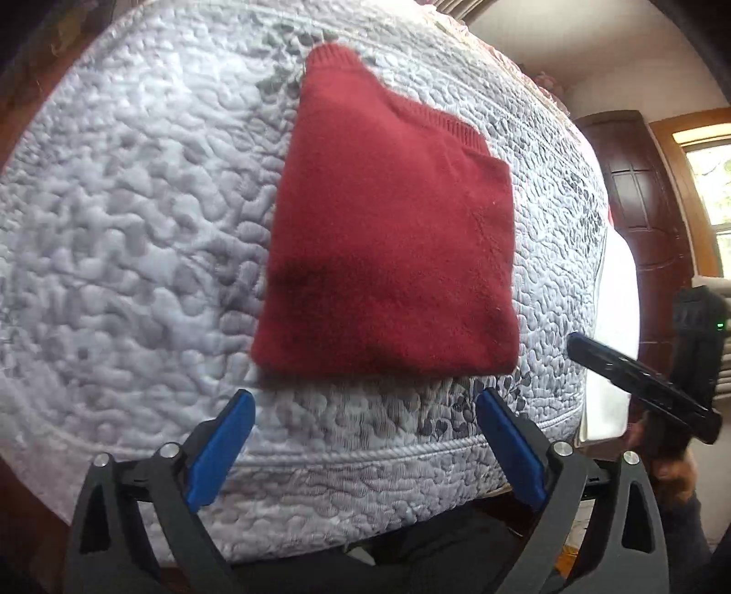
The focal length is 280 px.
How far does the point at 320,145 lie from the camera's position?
0.14 metres

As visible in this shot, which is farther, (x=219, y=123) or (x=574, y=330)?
(x=574, y=330)

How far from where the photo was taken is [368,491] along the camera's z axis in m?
0.20

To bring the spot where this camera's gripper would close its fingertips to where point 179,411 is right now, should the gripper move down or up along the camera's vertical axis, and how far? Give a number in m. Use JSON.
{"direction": "down", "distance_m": 0.023}

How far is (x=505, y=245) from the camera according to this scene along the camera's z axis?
0.22 meters

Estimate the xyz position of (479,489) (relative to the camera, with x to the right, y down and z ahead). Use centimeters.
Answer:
(14.8, 23.3, 28.6)

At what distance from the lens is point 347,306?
14.5cm

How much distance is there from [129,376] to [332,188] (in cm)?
15.3

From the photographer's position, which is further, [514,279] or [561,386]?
[561,386]

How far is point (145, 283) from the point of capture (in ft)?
0.37

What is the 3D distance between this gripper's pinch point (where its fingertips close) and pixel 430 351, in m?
0.06

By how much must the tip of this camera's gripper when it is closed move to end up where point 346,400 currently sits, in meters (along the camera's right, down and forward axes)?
(-0.012, 0.029, 0.058)

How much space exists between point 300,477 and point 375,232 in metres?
0.17

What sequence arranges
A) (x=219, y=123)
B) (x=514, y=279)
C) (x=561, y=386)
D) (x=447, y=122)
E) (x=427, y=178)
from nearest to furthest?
(x=219, y=123) → (x=427, y=178) → (x=447, y=122) → (x=514, y=279) → (x=561, y=386)

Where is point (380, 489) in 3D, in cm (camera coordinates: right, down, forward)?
(1.3, 15.8, 20.9)

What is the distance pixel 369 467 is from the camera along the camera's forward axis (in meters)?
0.20

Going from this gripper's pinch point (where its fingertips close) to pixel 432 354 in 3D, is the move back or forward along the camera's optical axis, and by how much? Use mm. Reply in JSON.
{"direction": "forward", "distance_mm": 44}

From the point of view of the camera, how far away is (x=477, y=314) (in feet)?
0.63

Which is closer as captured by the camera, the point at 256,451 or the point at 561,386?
the point at 256,451

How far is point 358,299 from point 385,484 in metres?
0.17

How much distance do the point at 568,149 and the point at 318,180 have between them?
0.51 metres

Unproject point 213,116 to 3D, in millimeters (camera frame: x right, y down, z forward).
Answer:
(-100, -128, 131)

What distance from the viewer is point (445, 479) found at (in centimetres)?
24.8

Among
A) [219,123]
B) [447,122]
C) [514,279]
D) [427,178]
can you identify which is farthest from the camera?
[514,279]

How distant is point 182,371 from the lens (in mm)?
128

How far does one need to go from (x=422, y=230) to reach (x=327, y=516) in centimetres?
23.4
